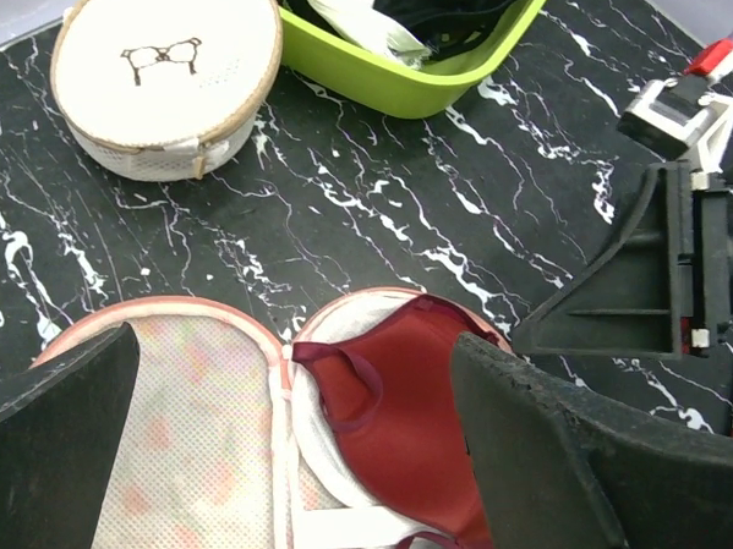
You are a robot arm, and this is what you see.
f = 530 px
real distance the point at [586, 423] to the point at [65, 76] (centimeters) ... 37.8
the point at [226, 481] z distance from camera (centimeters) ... 33.8
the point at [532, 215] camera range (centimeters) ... 47.4
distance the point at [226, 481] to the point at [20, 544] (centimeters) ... 27.4
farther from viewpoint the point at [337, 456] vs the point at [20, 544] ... point at [337, 456]
